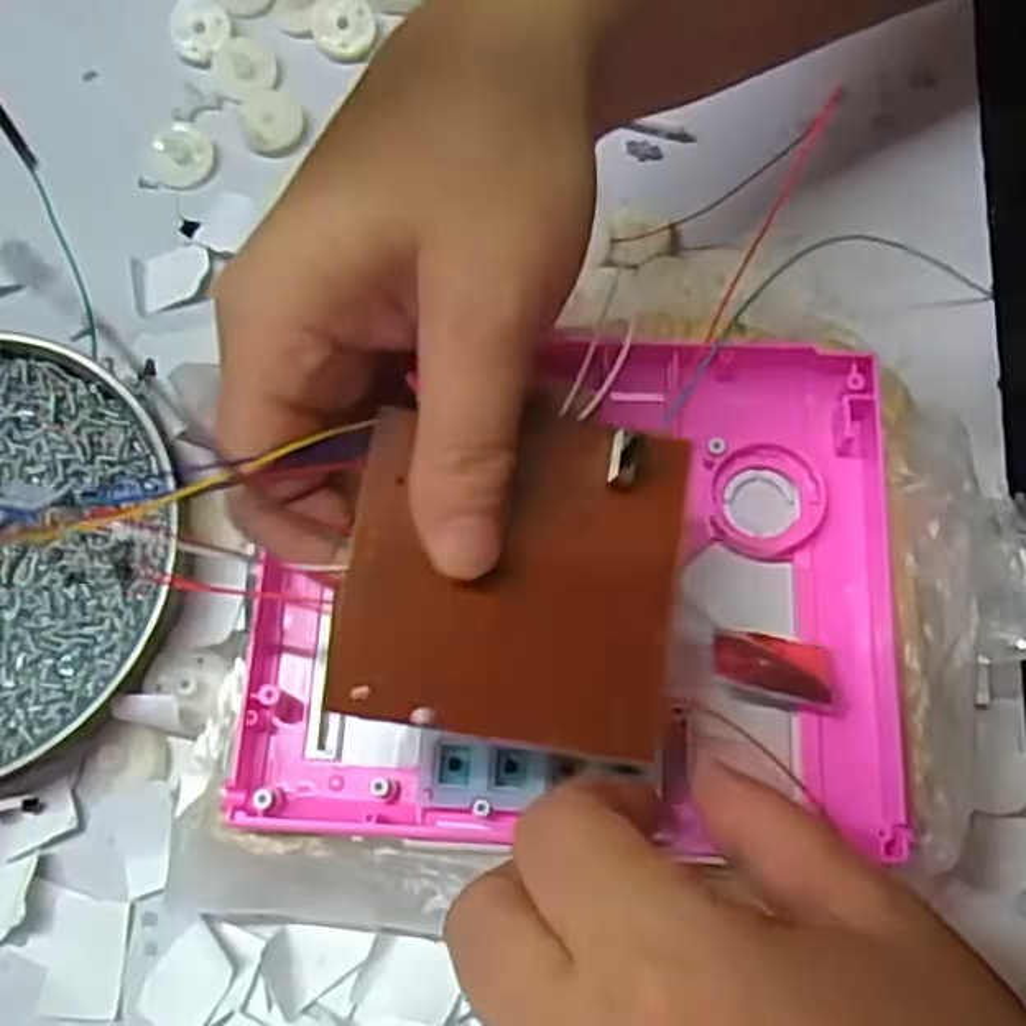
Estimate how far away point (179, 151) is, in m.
0.35
